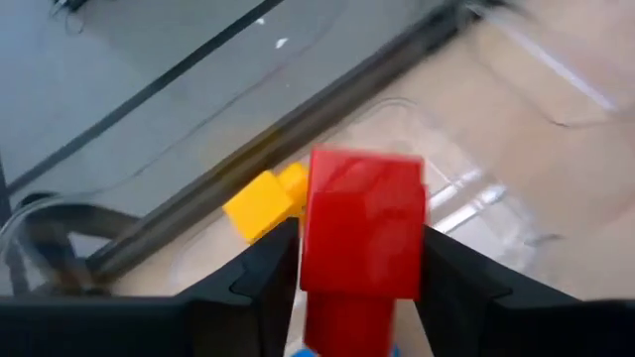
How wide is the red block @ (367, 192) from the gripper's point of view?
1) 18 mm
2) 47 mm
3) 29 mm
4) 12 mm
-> 3
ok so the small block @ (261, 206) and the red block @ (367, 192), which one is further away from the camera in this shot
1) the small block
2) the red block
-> 1
